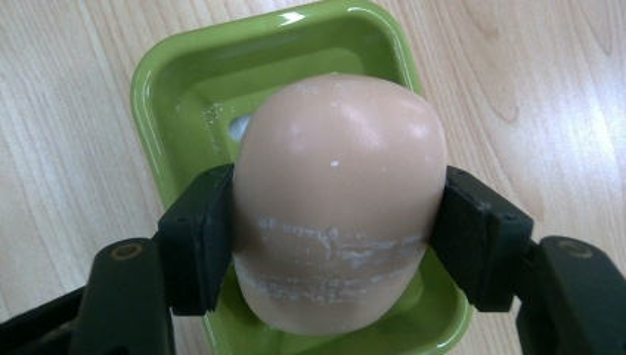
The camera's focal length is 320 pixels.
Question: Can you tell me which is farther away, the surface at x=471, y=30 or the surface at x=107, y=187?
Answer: The surface at x=471, y=30

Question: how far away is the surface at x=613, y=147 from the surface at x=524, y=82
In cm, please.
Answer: About 6.1 cm

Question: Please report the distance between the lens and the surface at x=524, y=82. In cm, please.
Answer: About 15.8 cm

